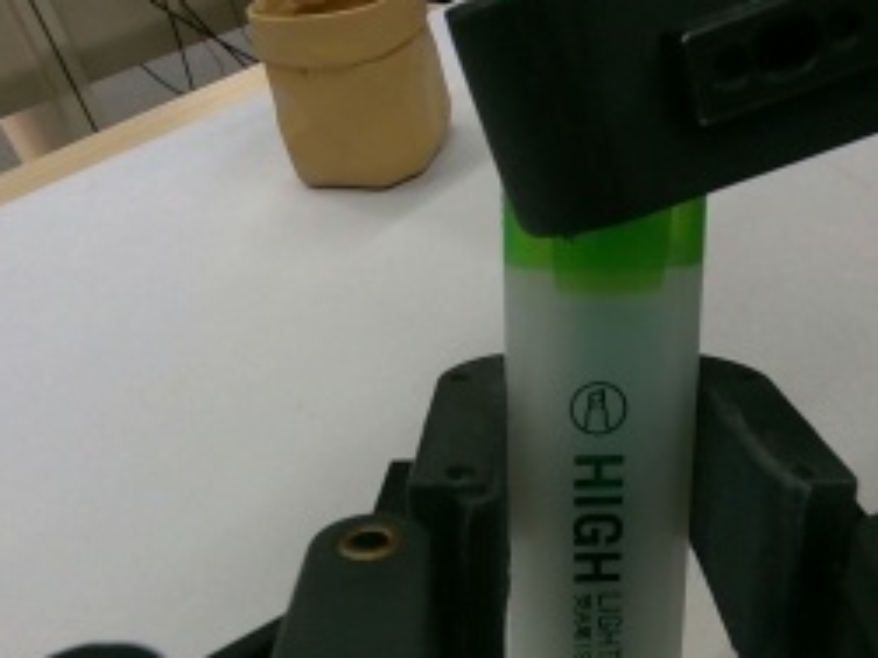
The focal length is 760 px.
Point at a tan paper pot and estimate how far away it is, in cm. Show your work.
Pixel: (351, 68)
Edge pixels: (275, 100), (433, 56)
Size in the image = sqrt((433 - 275)^2 + (100 - 56)^2) = 164 px
Real size: about 6.9 cm
Distance from the camera = focal length * real size / size in the image = 760 * 6.9 / 164 = 32.0 cm
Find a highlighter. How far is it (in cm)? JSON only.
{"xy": [599, 526], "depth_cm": 8.6}
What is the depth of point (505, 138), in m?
0.074
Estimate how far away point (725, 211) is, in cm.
30.7
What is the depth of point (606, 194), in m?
0.065
